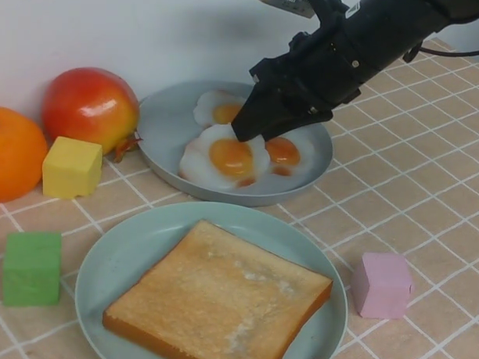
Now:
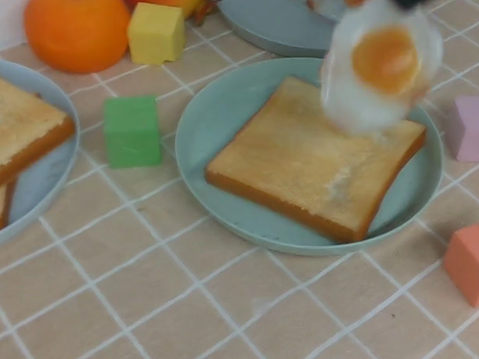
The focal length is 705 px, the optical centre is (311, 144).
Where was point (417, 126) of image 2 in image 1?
[324, 278]
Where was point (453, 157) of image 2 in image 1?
[357, 313]
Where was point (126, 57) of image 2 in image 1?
[37, 189]
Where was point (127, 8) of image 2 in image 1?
[46, 142]
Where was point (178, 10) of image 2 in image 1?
[97, 147]
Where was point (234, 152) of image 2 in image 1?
[136, 297]
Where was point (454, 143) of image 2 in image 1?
[358, 298]
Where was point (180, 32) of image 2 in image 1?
[97, 168]
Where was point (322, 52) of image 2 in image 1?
[238, 198]
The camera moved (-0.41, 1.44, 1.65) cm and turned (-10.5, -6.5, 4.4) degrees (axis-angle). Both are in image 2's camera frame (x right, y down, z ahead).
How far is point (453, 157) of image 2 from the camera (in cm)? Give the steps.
In image 1: (357, 313)
Lens distortion: small
Corrected for the turn = (357, 313) rotated by (10.5, 6.5, -4.4) degrees = (444, 175)
Disparity in y = 175 - 157 = 18 px
Pixels from centre = 175 - 144 = 31 px
Depth = (focal length * move down - pixels from centre * move ahead) / disparity = (705 * 1.44 - 31 * 1.65) / 18 = (1015.2 - 51.15) / 18 = 964.05 / 18 = 53.6 cm
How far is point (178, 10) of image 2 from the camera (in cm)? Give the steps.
In image 1: (97, 147)
Lens distortion: small
Corrected for the turn = (97, 147) rotated by (10.5, 6.5, -4.4) degrees = (175, 31)
Disparity in y = 31 - 10 = 21 px
Pixels from centre = 31 - 144 = -113 px
Depth = (focal length * move down - pixels from centre * move ahead) / disparity = (705 * 1.44 - (-113) * 1.65) / 21 = (1015.2 - (-186.45)) / 21 = 1201.65 / 21 = 57.2 cm
